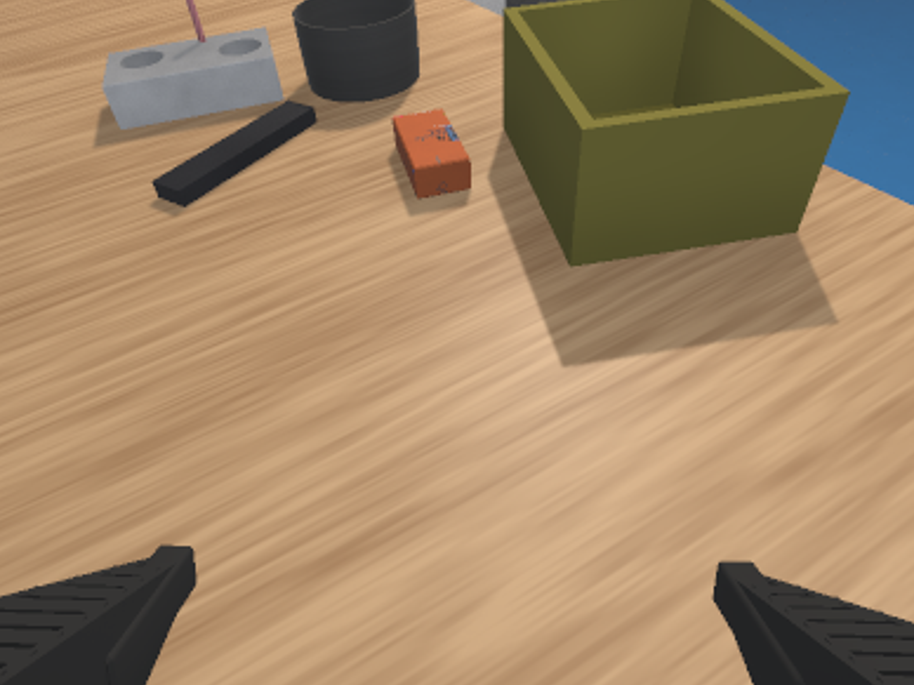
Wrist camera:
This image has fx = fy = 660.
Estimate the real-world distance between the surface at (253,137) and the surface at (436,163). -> Roughly 10.9 cm
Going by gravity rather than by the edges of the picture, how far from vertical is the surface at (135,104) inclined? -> Roughly 0°
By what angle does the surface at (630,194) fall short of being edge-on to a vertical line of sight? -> Roughly 0°
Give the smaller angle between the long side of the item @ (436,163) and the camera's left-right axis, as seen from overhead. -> Roughly 76°
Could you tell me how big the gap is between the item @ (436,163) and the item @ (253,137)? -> Roughly 5.7 cm
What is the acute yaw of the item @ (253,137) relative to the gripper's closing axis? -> Roughly 58°
